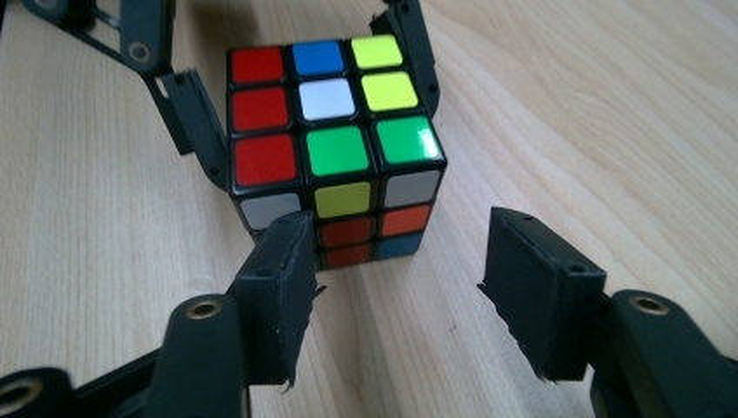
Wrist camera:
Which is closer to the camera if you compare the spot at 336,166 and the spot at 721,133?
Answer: The spot at 336,166
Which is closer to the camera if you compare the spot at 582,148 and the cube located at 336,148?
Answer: The cube located at 336,148
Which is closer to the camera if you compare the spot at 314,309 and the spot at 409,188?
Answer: The spot at 409,188
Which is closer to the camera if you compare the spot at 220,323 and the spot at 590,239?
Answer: The spot at 220,323
